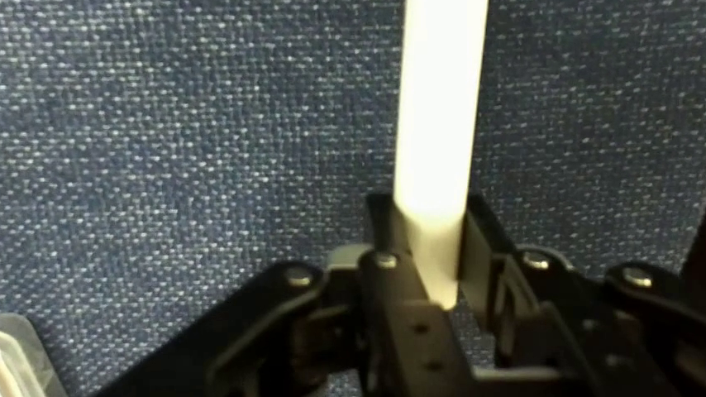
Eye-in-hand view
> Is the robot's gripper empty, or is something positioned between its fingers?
Something is between its fingers
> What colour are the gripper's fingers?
The gripper's fingers are black.
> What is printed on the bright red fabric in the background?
The fabric is dark blue, not red
> which is nearer, the surface at (642, 369) or the spot located at (446, 51)
The surface at (642, 369).
> If you measured straight from the spot located at (446, 51) to the surface at (437, 103) with a ruler, what would you get?
12 mm.
